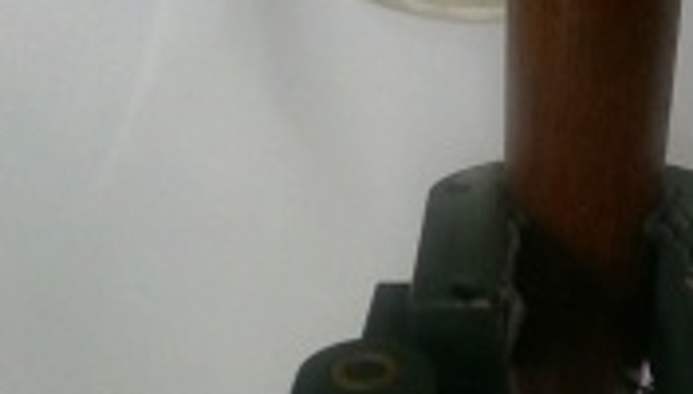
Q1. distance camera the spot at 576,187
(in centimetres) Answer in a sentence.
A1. The range from the camera to the spot at 576,187 is 8.5 cm.

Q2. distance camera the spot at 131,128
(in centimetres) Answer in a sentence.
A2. The range from the camera to the spot at 131,128 is 23.9 cm.

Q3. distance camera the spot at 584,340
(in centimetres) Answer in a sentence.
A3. The range from the camera to the spot at 584,340 is 9.2 cm.

